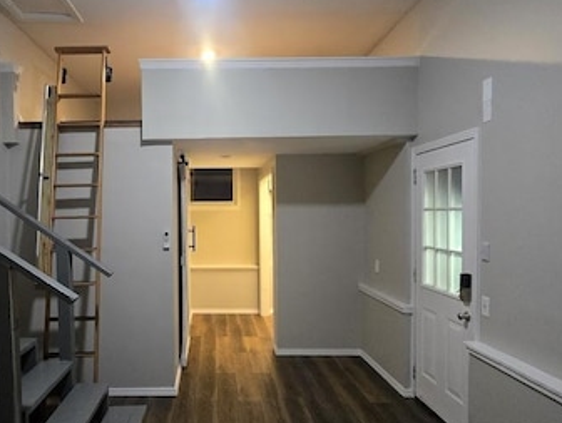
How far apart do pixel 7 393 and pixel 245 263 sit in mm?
4815

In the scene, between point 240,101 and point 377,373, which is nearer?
point 240,101

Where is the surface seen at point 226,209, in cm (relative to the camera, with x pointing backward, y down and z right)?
(-657, -2, -85)

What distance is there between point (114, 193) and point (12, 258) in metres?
1.61

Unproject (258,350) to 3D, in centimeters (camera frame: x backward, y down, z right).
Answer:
(-488, 152, -29)

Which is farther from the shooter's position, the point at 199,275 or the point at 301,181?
the point at 199,275

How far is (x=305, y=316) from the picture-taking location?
4754 millimetres

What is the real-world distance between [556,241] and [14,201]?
354cm

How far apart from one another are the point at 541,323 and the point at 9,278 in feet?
8.29

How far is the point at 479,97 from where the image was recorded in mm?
2865

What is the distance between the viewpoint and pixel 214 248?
6.57m

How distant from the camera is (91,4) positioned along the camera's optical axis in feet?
10.6

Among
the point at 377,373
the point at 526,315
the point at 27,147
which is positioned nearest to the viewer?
the point at 526,315

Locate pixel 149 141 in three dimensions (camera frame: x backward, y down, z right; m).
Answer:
(-3.43, -0.56, -1.06)

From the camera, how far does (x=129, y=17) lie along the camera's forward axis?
3524mm

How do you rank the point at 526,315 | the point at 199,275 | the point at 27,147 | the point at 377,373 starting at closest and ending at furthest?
the point at 526,315
the point at 27,147
the point at 377,373
the point at 199,275

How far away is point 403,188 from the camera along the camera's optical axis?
3.90m

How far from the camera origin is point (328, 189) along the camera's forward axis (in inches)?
188

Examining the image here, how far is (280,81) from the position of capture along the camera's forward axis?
356 cm

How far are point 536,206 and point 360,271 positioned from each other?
8.34ft

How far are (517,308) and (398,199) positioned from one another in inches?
63.6

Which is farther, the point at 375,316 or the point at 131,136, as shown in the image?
the point at 375,316

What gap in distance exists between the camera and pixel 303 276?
4.75 metres
